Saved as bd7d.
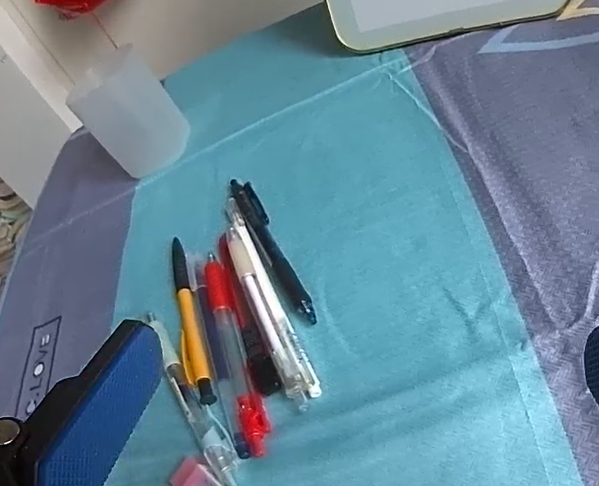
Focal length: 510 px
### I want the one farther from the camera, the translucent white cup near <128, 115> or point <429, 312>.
the translucent white cup near <128, 115>

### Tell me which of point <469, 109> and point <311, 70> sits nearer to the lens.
point <469, 109>

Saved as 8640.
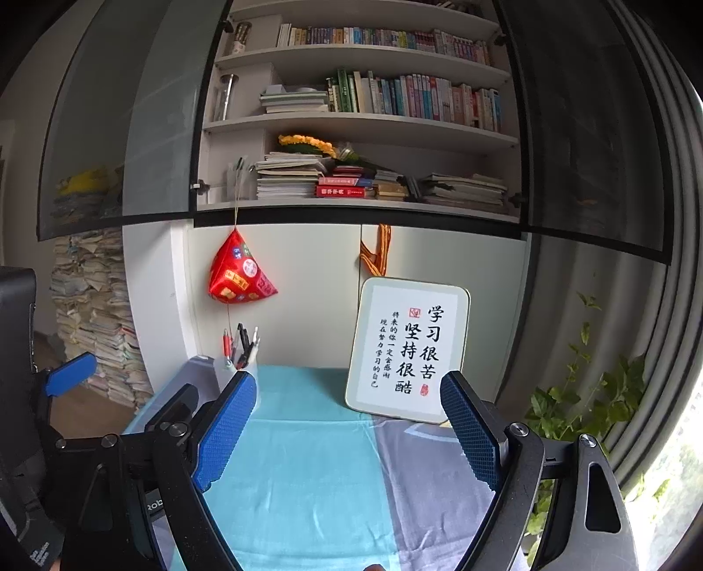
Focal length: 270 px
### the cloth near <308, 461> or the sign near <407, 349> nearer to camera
the cloth

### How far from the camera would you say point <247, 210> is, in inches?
about 27.7 inches

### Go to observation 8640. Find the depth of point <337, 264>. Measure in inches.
about 28.7 inches

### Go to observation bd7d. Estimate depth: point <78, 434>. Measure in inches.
about 3.1 inches

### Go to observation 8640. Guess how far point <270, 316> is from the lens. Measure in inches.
about 30.4 inches

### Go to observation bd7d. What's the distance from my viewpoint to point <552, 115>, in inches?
about 10.1 inches

